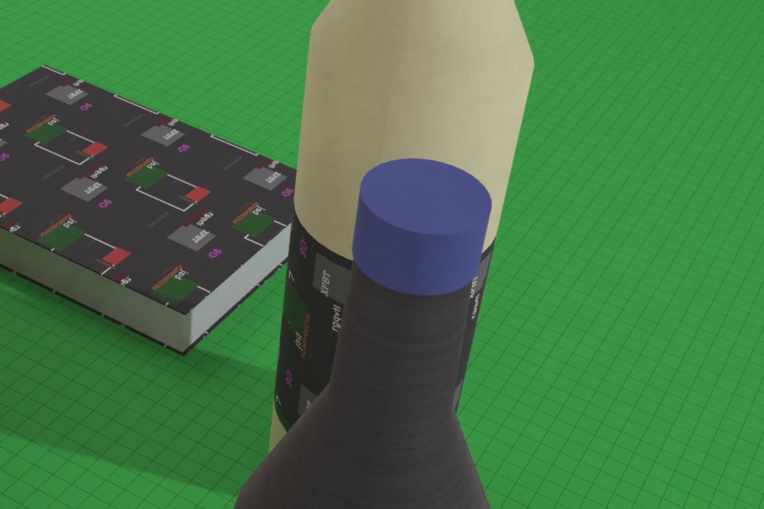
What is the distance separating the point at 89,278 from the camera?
67.7 centimetres

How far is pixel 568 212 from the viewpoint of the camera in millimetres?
826

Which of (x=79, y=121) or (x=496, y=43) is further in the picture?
(x=79, y=121)

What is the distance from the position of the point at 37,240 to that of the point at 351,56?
0.296 metres

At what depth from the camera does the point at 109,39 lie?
935mm

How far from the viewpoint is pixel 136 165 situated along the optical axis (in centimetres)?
75.3

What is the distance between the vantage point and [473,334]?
55.5 centimetres

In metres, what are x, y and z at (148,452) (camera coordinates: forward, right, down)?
(0.611, -0.115, 0.097)

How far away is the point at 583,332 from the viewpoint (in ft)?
2.388

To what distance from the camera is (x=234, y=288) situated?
0.698 meters

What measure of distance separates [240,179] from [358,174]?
0.956ft

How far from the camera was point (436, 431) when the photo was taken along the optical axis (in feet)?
1.017

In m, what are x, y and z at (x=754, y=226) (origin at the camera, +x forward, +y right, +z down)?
(0.841, 0.251, -0.019)

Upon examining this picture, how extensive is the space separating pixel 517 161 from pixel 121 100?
27.3 cm

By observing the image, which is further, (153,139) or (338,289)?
(153,139)

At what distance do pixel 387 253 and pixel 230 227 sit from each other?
45.0cm

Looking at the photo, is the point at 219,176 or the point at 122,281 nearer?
the point at 122,281

